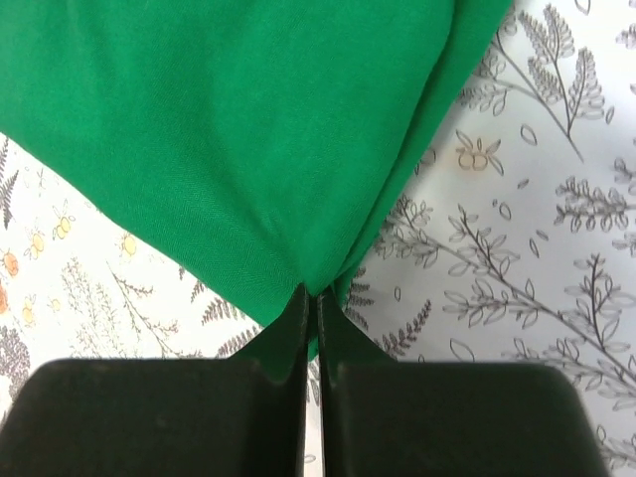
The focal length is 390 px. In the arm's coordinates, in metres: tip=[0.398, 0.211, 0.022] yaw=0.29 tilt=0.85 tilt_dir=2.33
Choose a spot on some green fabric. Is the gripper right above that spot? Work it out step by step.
Green fabric: at (250, 134)
Going straight down, the gripper lands at: (325, 288)
Error right in the image ≈ -0.022 m
Error up in the image ≈ 0.060 m
Image right, in the arm's axes = (cos(yaw), sin(yaw)) = (cos(0.29), sin(0.29)) = (0.958, 0.286)
Image up, in the arm's axes = (-sin(yaw), cos(yaw)) = (-0.286, 0.958)
Move = error right × image right + error up × image up = -0.022 × (0.958, 0.286) + 0.060 × (-0.286, 0.958) = (-0.038, 0.051) m
Goal = tip + move = (0.398, 0.211) + (-0.038, 0.051) = (0.360, 0.262) m
Distance to move = √((-0.038)² + 0.051²) = 0.064 m
Lined up (within 0.02 m)? 0.064 ≥ 0.02, so no
